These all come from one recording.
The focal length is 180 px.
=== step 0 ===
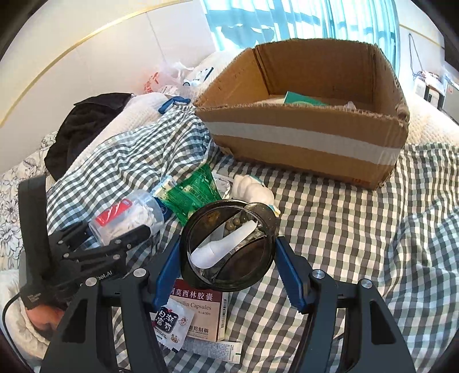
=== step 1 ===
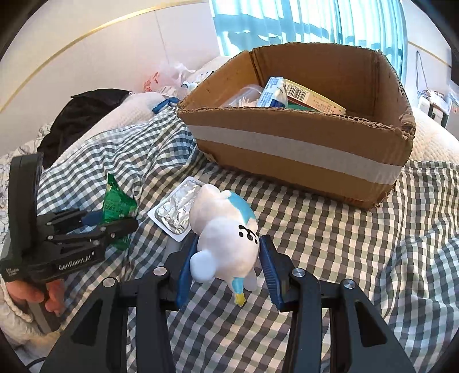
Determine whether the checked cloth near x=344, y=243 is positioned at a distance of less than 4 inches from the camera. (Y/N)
N.
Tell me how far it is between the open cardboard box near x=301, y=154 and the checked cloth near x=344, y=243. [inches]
4.6 inches.
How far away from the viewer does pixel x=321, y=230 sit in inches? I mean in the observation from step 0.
7.7 inches.
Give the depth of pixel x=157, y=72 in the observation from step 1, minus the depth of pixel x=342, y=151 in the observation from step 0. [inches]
16.4 inches.
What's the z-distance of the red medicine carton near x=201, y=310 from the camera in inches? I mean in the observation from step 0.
6.4 inches.
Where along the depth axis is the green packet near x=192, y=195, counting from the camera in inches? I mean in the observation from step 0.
9.2 inches.
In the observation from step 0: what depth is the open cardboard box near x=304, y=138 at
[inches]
7.0 inches.
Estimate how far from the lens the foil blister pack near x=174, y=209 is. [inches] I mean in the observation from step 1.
9.3 inches.
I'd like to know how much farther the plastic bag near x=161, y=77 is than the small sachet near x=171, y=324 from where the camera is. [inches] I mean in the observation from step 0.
17.5 inches.
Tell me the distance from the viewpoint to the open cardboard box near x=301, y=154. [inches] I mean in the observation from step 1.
6.5 inches.
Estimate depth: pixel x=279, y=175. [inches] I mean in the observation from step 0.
10.6 inches.
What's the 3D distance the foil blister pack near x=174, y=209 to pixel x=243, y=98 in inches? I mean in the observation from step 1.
8.1 inches.
